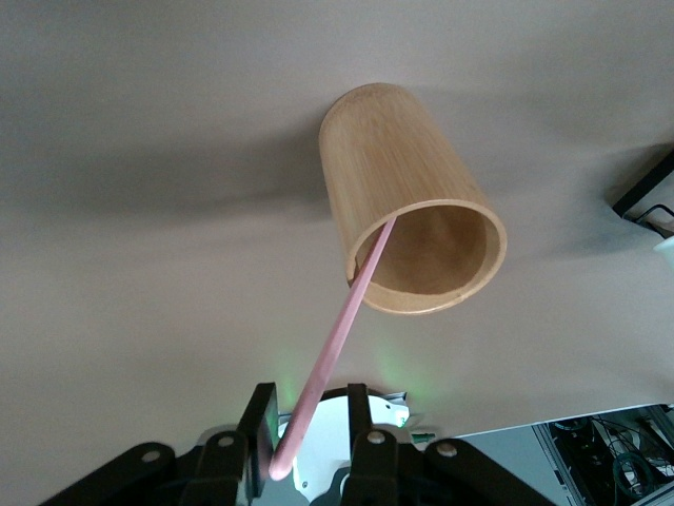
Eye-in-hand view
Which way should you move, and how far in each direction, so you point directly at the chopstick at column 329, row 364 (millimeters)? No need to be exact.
right by 7 mm; up by 17 mm
